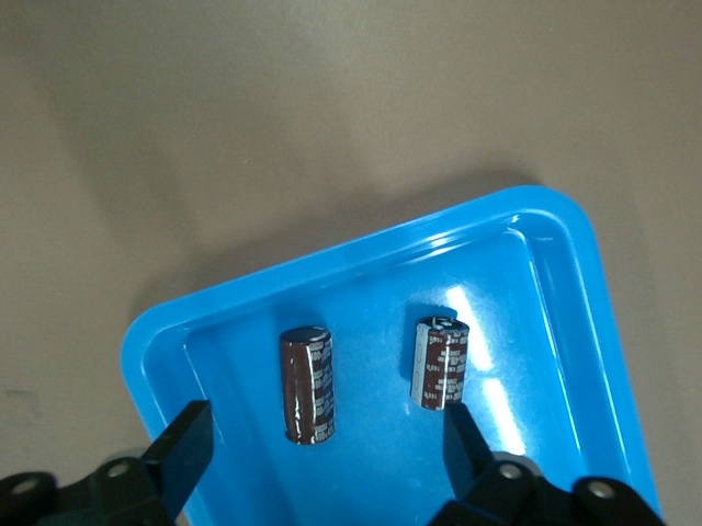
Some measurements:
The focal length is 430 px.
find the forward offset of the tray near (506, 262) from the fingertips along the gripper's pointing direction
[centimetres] 8.6 cm
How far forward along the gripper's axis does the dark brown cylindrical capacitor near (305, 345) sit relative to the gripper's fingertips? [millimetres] 63 mm
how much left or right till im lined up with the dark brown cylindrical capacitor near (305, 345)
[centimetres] 1.6 cm left
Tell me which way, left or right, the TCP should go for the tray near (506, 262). Right
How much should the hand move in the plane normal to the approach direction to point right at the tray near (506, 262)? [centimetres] 9.8 cm right; 5.8 cm up
